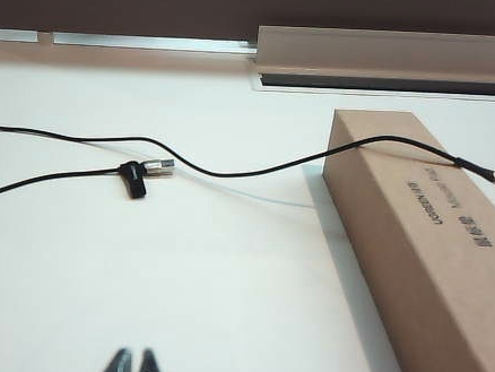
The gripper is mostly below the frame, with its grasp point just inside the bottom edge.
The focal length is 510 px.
Give the along-axis distance from the fingertip plane to the cardboard box at pixel [451, 273]. Around 13.7 centimetres forward.
Tell me the sideways distance I'd have to cover to line up with the cardboard box at pixel [451, 273]. It comes to 14.1 centimetres to the right.
